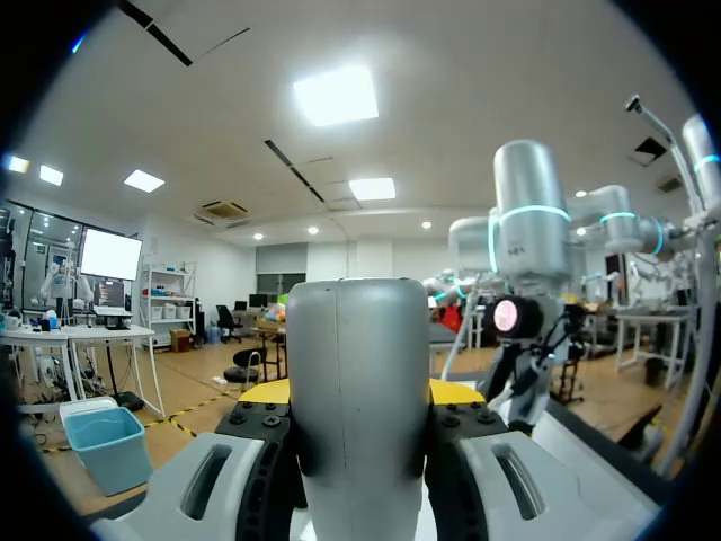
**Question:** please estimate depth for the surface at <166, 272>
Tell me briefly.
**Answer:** Roughly 3.28 m.

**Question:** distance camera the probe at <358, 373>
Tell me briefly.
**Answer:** Approximately 0.07 m.

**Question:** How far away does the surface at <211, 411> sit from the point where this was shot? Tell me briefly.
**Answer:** That's 1.54 m.

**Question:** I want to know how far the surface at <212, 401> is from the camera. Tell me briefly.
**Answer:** 1.74 m or so.

